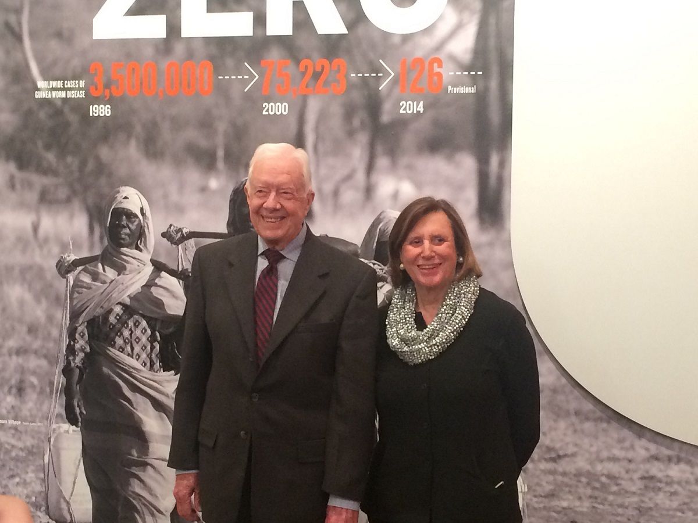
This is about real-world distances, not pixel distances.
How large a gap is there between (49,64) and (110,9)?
1.05 feet

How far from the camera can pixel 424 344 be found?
1644 mm

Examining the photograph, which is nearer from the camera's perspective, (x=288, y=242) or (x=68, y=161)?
(x=288, y=242)

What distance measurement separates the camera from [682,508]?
223 cm

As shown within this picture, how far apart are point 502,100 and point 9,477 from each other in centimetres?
241

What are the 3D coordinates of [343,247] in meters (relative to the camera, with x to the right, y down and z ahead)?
(-0.02, -0.05, 2.29)

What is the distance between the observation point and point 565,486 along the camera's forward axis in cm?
226

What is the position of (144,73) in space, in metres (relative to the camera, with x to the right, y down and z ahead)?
(-0.77, -0.70, 2.38)

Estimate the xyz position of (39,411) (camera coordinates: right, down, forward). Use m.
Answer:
(-1.22, 0.59, 2.51)

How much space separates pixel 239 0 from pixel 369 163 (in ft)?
2.51

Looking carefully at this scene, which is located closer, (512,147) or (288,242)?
(288,242)

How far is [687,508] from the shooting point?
7.32 ft

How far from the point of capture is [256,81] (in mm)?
2316

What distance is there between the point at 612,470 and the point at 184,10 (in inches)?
89.2

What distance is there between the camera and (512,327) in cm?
171

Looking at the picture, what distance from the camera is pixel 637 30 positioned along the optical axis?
2.14 m

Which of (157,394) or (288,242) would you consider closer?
(288,242)

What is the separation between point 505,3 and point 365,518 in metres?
1.91

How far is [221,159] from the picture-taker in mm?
2340

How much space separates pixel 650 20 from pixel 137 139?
1859 millimetres

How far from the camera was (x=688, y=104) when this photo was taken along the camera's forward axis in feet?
6.98
